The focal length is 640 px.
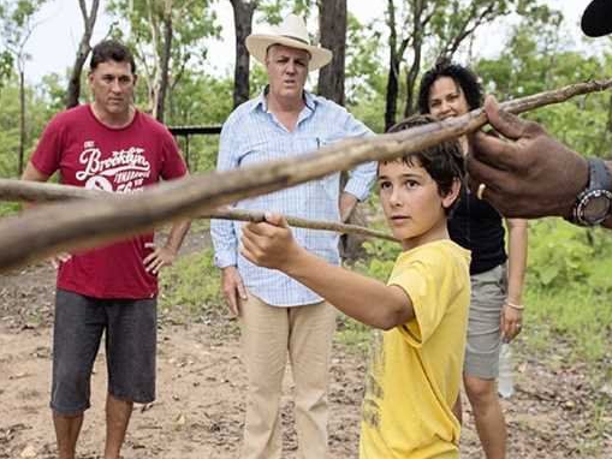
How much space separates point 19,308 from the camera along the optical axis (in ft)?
22.4

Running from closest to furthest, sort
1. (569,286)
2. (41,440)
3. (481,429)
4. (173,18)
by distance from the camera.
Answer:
1. (481,429)
2. (41,440)
3. (569,286)
4. (173,18)

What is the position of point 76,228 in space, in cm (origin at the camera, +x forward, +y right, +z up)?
(49, -18, 0)

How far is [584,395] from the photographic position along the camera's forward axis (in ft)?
16.2

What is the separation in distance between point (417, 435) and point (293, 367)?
1361 millimetres

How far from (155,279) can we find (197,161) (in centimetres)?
2015

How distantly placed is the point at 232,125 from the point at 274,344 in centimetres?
114

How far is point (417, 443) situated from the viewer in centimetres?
192

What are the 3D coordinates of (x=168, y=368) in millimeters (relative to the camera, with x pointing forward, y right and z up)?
(5198, -1126, -1140)

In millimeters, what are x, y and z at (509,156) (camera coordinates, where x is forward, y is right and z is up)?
(1108, 346, 124)

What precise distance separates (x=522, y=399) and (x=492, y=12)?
1703 cm

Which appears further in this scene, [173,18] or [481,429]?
[173,18]

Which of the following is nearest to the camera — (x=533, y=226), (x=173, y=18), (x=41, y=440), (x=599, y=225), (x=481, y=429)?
(x=599, y=225)

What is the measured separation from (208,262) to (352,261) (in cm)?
202

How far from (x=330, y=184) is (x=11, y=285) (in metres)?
5.97

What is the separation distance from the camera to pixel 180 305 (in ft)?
23.0

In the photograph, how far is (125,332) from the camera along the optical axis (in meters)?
3.17

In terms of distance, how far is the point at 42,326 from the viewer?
6.22m

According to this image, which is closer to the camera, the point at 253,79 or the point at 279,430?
the point at 279,430

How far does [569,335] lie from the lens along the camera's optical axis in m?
6.35

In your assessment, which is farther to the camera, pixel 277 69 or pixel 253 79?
pixel 253 79

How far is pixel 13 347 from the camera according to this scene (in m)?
5.51

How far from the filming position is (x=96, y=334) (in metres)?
3.14
